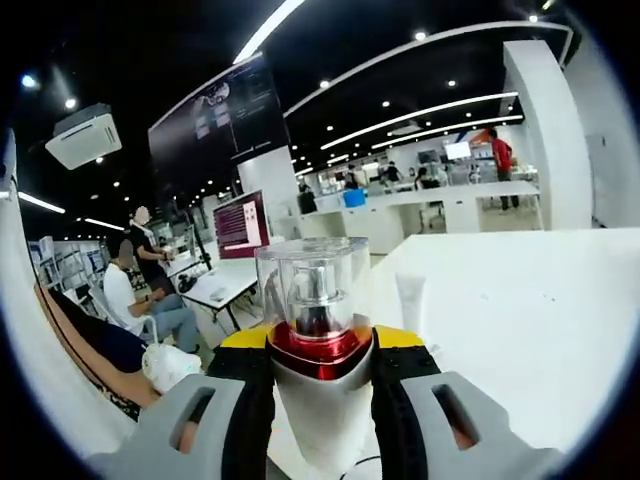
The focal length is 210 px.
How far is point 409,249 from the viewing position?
0.956 m

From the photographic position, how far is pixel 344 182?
15.965ft

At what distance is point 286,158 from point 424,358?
5197 millimetres

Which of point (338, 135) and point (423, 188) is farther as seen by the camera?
point (338, 135)

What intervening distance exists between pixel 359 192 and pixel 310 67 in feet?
6.563

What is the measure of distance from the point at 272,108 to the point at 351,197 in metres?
2.704

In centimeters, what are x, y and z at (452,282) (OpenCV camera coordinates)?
(41.5, 14.7, 57.0)

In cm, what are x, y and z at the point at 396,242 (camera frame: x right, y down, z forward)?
(103.8, 8.9, 282.3)

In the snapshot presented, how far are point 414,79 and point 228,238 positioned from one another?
12.286 ft

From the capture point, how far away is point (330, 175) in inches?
190.39

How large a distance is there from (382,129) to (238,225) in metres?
5.151

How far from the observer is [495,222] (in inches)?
107.15

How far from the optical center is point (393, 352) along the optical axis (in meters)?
0.076

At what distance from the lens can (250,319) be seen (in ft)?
6.581

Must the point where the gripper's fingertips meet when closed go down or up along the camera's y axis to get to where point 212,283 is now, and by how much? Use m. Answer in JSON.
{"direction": "down", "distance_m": 0.102}

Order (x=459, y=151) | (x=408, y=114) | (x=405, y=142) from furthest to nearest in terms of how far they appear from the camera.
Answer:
1. (x=405, y=142)
2. (x=408, y=114)
3. (x=459, y=151)

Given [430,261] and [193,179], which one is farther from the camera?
[430,261]

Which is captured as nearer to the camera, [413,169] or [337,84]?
[337,84]

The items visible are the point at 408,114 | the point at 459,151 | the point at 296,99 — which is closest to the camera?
the point at 296,99

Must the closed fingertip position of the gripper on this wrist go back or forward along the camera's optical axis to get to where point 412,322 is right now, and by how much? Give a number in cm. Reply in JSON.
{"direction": "forward", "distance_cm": 22.6}

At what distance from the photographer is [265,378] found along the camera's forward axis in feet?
0.206

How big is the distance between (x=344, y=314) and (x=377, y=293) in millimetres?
633

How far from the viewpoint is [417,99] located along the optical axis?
3364mm

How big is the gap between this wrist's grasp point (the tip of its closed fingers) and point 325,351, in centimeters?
5.5

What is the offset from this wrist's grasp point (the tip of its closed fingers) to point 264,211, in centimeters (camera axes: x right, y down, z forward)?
(-19.0, -13.2, 51.5)

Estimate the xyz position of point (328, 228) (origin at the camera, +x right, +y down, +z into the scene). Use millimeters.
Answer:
(126, -144, 4003)

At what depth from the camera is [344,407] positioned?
0.077 m
